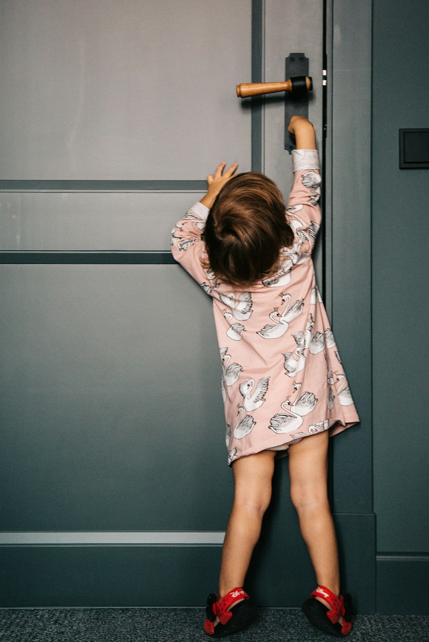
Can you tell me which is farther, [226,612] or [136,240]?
[136,240]

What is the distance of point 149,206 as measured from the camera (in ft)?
4.16

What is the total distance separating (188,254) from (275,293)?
200mm

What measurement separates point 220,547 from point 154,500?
6.9 inches

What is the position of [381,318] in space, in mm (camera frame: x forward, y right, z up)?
(1247, 364, 4)

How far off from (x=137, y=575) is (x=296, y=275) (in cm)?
74

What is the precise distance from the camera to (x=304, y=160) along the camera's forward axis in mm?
1202

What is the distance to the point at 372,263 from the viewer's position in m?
1.25

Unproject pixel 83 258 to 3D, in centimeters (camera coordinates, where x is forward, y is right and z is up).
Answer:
(127, -29, 14)

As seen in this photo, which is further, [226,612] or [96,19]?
[96,19]

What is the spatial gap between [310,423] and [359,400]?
0.16m

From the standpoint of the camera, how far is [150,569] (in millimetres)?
1241

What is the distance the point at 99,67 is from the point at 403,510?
1177 mm

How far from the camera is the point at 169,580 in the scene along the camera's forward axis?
124 centimetres

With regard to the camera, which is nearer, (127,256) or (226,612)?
(226,612)

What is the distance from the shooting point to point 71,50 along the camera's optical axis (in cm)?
127

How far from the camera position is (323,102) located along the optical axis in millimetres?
1251

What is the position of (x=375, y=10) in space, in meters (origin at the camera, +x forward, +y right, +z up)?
(1.24, 0.34, 0.66)

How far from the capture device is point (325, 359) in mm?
1202

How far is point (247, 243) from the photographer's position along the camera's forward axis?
3.58 ft

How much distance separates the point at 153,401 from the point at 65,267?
357 mm
